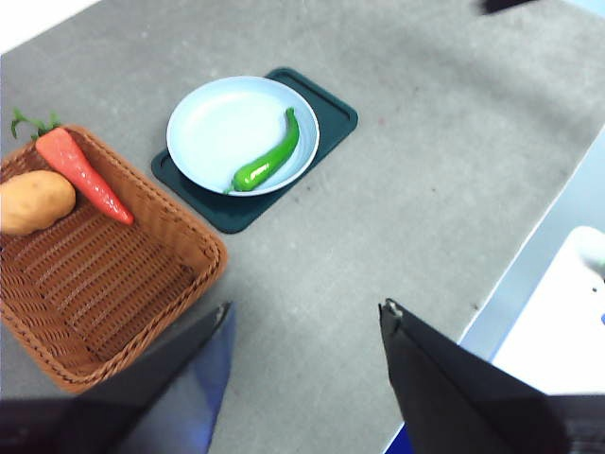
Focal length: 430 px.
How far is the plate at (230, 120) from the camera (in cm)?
57.6
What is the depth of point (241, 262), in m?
0.506
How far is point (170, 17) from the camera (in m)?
0.723
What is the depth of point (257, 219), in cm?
53.5
